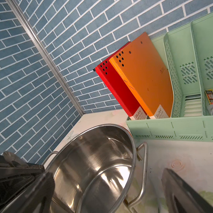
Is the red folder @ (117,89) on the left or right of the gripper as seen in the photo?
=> right
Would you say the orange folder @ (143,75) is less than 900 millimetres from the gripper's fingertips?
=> yep
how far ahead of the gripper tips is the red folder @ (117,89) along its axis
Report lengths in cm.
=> 35.1 centimetres
